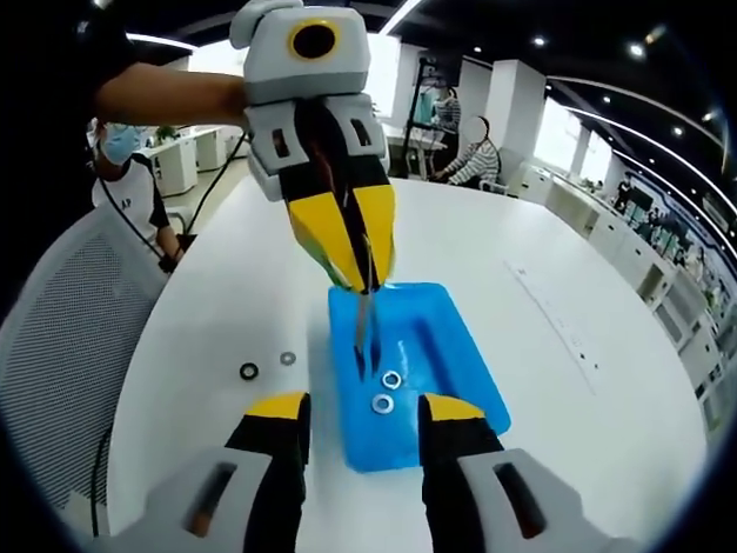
Of the point at (407,146) and the point at (466,93), the one sitting further away is the point at (466,93).
Relative to the camera, the point at (347,322) sits at a depth of twenty-six centimetres.
From the viewpoint of this photo, the point at (455,455) is six centimetres away.
Seen from the camera, the point at (406,212) lies at a depth of fifty-four centimetres.
